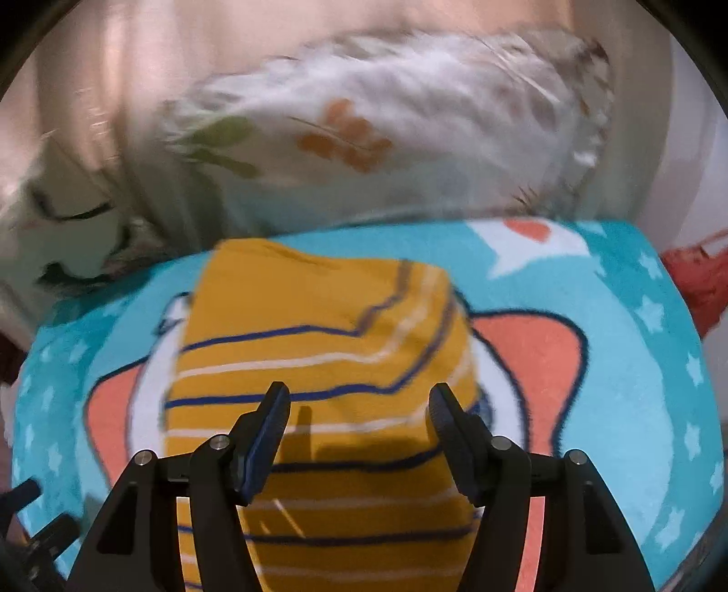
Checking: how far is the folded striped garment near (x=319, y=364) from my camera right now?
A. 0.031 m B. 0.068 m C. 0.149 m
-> C. 0.149 m
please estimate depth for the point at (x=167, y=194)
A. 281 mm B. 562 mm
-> A. 281 mm
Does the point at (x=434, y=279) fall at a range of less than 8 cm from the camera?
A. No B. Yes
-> A. No
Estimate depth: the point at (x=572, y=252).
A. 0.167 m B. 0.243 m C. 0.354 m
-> B. 0.243 m
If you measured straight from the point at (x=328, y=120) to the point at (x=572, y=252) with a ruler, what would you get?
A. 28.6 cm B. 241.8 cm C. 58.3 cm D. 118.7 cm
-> A. 28.6 cm
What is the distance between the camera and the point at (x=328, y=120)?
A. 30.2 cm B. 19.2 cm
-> B. 19.2 cm
